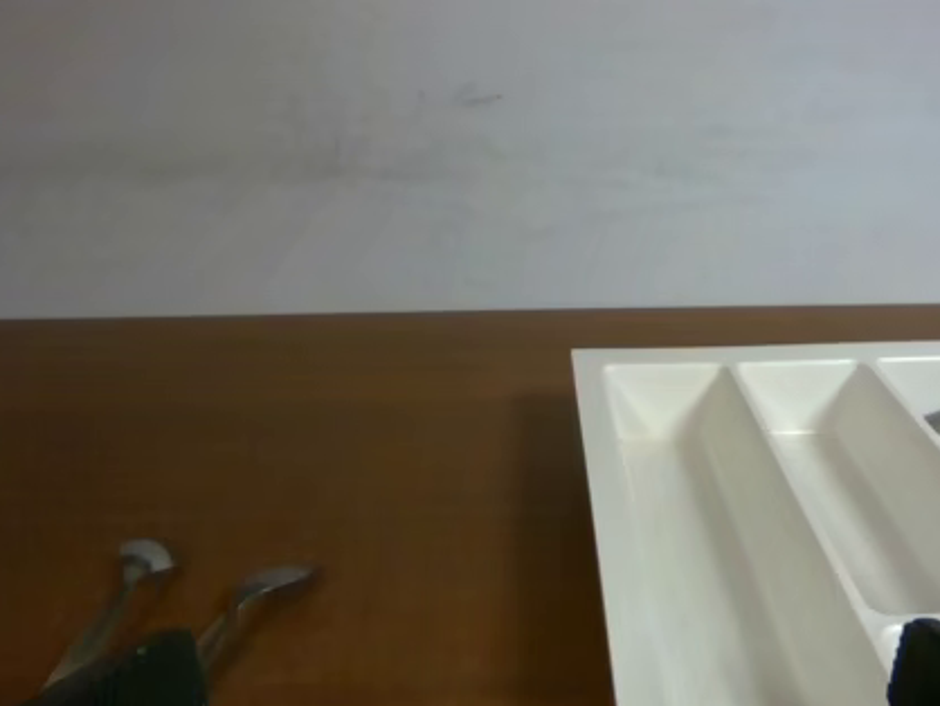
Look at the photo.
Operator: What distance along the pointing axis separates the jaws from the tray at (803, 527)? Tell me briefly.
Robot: Approximately 18.5 centimeters.
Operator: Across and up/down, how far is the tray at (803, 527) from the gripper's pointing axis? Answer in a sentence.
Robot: Shift 10.7 centimeters right and 11.1 centimeters down.
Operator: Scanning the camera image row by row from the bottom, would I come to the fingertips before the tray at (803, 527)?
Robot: Yes.
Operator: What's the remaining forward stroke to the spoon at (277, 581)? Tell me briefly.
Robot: The spoon at (277, 581): 19.9 centimeters.
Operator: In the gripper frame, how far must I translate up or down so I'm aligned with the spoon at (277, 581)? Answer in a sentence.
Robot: Move the gripper 15.3 centimeters down.
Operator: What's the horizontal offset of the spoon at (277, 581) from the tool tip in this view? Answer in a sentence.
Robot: I'd say 12.9 centimeters left.
